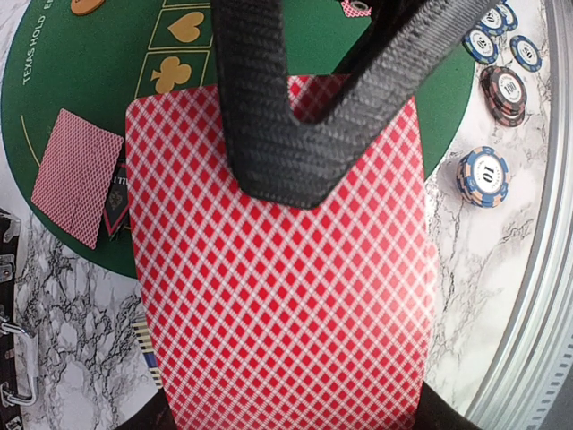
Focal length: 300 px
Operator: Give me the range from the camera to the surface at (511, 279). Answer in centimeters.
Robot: roughly 20.3 cm
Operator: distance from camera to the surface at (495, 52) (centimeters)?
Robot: roughly 19.5 cm
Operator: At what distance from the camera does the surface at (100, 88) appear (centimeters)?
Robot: roughly 20.1 cm
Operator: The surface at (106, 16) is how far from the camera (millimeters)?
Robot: roughly 200 mm
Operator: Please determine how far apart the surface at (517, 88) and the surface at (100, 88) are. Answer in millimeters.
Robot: roughly 348 mm
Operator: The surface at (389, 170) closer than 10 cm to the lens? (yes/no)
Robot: yes
